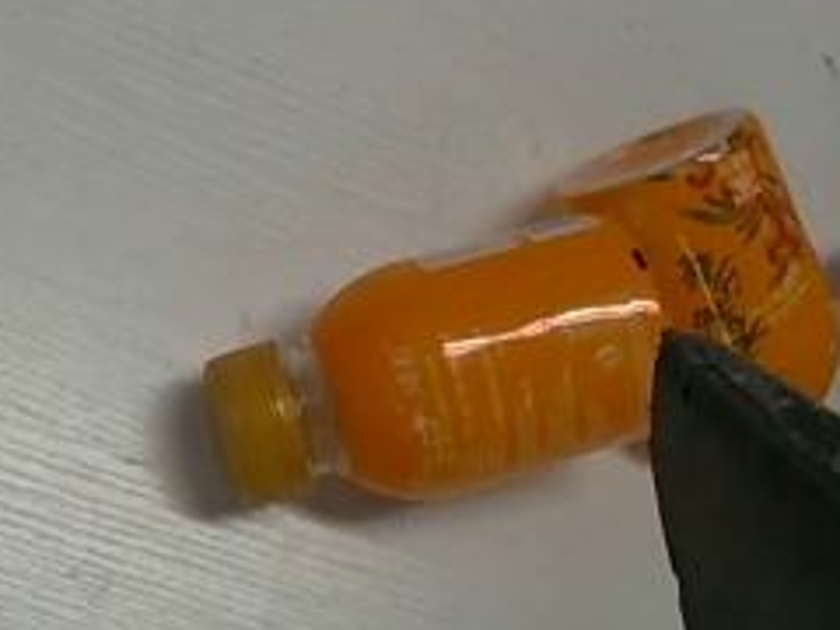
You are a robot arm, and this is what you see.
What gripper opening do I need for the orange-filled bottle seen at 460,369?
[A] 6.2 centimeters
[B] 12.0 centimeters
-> A
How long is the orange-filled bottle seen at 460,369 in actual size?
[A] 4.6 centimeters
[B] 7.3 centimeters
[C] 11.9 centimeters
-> C
